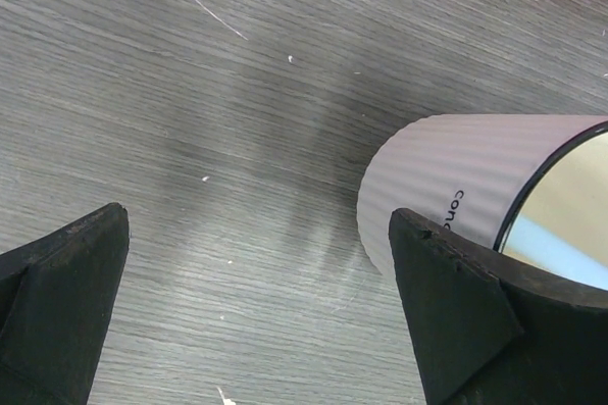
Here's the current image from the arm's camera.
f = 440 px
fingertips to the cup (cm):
7
